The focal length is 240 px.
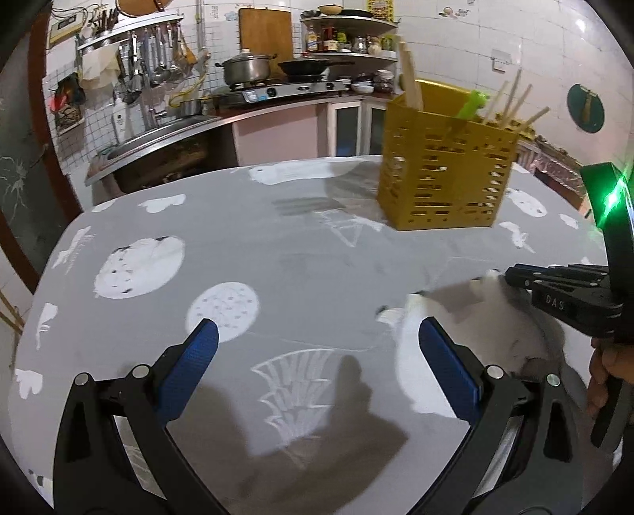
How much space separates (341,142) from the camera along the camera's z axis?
1406 mm

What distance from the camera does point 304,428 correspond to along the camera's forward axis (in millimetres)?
117

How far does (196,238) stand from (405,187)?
226 millimetres

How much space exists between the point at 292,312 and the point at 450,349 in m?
0.12

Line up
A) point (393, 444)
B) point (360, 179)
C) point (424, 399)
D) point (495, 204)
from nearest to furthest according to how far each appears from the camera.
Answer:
point (393, 444) → point (424, 399) → point (495, 204) → point (360, 179)

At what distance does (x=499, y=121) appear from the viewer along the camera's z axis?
207mm

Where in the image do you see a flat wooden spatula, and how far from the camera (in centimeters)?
(410, 79), 15.1 centimeters

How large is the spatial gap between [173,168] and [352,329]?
3.156 feet

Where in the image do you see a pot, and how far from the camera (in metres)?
[246, 69], 0.902 metres

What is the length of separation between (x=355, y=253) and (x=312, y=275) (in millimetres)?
49

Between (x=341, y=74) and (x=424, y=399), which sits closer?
(x=424, y=399)

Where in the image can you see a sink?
(156,134)

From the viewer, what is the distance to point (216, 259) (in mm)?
221

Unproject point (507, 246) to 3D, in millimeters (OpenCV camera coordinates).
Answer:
(235, -7, 235)

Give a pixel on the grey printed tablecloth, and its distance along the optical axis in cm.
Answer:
(277, 258), 22.3 cm

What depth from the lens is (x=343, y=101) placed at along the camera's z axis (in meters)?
1.23

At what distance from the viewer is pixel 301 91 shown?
1063 millimetres

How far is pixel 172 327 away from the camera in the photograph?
0.17 meters

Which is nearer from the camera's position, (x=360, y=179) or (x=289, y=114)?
(x=360, y=179)

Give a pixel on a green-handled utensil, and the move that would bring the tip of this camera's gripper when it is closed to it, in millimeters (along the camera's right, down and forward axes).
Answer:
[473,105], offset (145, -170, 31)

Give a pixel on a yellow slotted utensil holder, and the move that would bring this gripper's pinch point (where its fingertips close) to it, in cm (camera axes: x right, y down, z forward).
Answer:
(447, 174), offset (13.4, -11.5, 8.6)

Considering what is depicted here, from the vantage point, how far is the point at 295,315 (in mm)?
179

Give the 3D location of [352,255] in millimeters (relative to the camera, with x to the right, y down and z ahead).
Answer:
(33, 3, 227)
